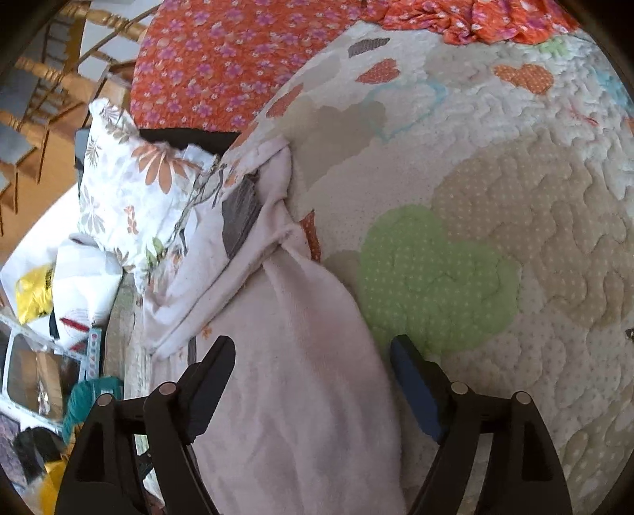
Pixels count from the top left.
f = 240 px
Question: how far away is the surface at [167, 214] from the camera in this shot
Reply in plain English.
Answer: Measured from the camera, the surface at [167, 214] is 46.6 centimeters away.

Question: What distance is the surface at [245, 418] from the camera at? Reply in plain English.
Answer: Looking through the camera, the surface at [245, 418] is about 15.6 centimeters away.

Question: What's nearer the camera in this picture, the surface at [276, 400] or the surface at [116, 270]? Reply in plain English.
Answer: Of the surface at [276, 400] and the surface at [116, 270], nearest the camera position is the surface at [276, 400].

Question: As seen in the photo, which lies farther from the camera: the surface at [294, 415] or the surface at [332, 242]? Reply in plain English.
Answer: Comparing the surface at [332, 242] and the surface at [294, 415], the more distant object is the surface at [332, 242].

